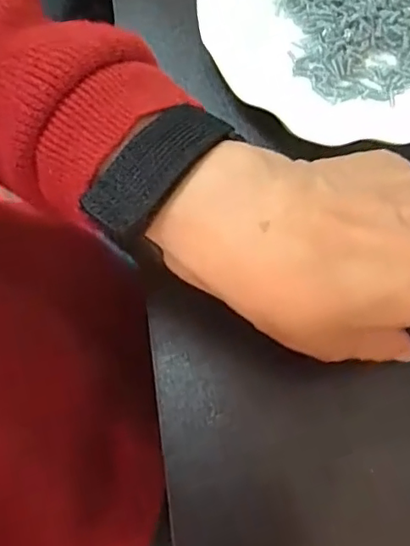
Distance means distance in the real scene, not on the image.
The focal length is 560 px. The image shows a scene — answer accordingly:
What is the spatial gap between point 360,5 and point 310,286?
0.210 meters

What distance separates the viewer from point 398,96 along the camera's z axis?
0.976ft

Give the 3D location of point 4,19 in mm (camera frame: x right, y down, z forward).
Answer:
(-71, -90, 194)

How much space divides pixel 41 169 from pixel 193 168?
0.169 feet

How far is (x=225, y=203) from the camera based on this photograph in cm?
17.7

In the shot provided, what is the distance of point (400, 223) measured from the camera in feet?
0.608

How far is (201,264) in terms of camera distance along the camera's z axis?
7.24 inches

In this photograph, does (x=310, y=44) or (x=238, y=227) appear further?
(x=310, y=44)

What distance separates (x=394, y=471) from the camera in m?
0.262

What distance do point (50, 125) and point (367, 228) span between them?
110mm

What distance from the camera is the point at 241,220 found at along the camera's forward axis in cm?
17.7

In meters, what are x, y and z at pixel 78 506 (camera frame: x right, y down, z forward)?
(-0.056, 0.104, 0.283)

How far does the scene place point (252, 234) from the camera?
0.178 meters

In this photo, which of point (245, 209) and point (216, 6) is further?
point (216, 6)

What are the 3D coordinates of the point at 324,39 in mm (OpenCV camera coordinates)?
(70, -138, 309)

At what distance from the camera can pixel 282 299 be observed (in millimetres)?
184

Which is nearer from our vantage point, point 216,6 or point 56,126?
point 56,126

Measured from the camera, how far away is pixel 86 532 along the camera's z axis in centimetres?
28.4

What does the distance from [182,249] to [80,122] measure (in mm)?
54

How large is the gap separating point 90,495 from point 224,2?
271 millimetres

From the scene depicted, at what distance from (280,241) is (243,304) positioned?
0.98 inches
